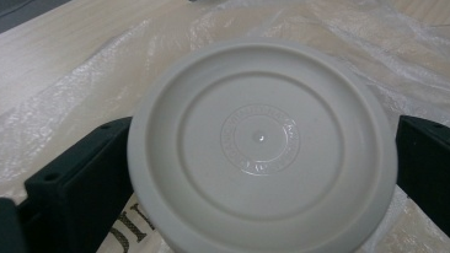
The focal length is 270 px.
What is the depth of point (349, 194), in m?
0.07
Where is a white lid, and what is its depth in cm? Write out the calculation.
Position in the image: (263, 154)
Edges: (128, 145), (394, 145)
Span in pixels = 394 - 128 = 266 px
Physical span ≈ 7.5 cm
Depth = focal length × physical span / span in pixels = 270 × 7.5 / 266 = 7.6 cm
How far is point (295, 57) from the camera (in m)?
0.10
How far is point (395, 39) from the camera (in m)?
0.17
